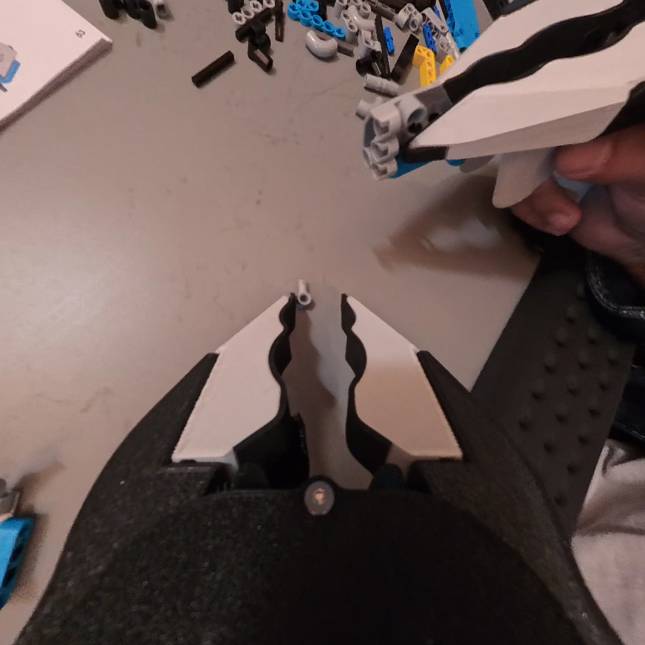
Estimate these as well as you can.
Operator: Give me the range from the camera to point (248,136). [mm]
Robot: about 160 millimeters
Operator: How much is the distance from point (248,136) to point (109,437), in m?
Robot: about 0.175 meters
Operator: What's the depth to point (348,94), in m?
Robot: about 0.184 meters
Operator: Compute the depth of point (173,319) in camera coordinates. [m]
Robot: about 0.137 meters
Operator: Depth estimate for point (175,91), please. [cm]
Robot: about 15.1 centimeters
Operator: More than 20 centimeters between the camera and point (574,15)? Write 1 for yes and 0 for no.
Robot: 0
